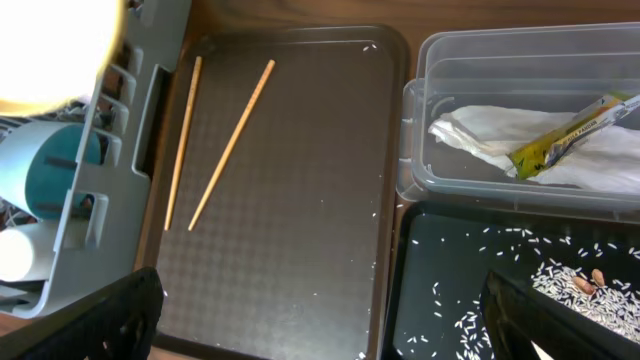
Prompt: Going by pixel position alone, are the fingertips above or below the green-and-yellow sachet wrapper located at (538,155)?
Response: Below

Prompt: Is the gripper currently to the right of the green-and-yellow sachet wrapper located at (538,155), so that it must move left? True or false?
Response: False

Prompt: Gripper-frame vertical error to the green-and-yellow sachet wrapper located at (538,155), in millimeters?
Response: 30 down

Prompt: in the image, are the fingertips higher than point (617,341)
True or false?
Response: True

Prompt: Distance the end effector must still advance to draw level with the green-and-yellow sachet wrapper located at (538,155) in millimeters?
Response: 200

